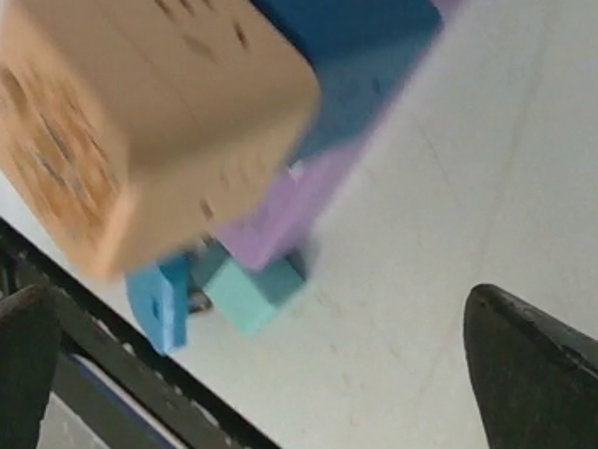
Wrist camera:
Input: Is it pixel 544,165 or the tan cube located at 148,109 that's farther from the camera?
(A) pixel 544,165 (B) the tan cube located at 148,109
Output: (A) pixel 544,165
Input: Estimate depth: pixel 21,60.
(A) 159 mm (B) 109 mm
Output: (A) 159 mm
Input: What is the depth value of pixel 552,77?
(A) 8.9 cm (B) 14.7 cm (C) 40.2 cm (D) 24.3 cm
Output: (D) 24.3 cm
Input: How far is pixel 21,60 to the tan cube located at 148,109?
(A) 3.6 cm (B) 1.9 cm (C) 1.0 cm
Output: (A) 3.6 cm
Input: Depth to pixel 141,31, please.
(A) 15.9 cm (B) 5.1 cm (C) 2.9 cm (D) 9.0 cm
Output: (A) 15.9 cm
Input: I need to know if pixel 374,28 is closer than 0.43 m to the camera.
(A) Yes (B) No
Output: (A) Yes
